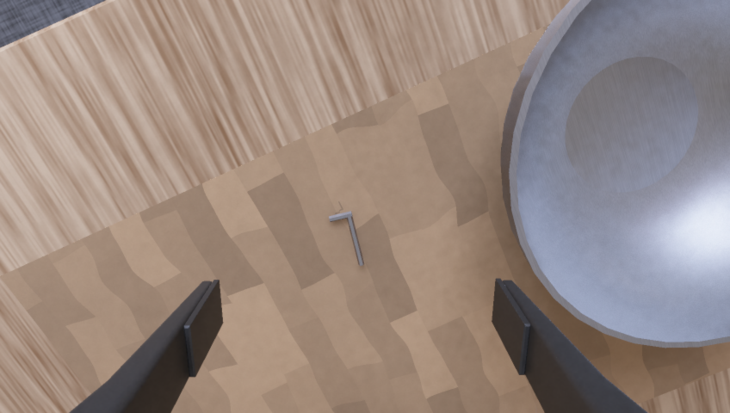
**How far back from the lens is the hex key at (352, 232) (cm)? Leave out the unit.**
26.8

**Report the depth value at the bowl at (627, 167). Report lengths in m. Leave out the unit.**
0.265

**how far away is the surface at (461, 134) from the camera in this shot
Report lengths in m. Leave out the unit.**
0.258

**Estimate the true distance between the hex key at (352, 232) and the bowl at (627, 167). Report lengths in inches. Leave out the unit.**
6.1

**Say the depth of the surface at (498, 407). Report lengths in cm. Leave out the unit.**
31.5

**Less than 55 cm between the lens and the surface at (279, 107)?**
Yes

